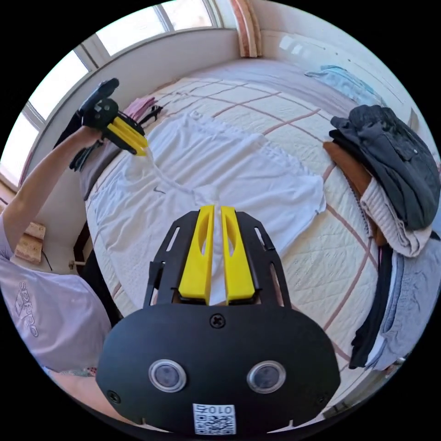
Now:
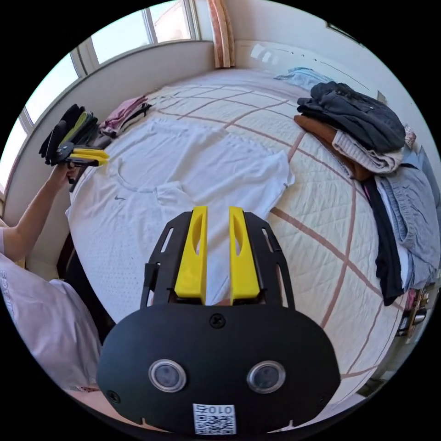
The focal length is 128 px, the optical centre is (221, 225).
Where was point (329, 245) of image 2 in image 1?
hidden
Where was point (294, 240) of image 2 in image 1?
hidden
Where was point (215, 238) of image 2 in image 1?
hidden
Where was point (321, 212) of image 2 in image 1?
[314, 289]
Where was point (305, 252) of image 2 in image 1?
hidden
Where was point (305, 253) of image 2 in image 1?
hidden
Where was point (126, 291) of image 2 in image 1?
hidden
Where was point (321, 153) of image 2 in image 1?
[345, 203]
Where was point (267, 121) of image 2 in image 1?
[290, 147]
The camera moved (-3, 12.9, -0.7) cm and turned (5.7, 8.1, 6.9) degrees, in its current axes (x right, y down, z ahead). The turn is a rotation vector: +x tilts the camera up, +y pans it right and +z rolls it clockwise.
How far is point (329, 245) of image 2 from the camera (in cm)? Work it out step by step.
Match in image 1: hidden, so can't triangulate
Depth by eye ~ 16.6 cm
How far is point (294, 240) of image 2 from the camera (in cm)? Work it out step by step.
Match in image 1: hidden, so can't triangulate
Depth by eye ~ 17.4 cm
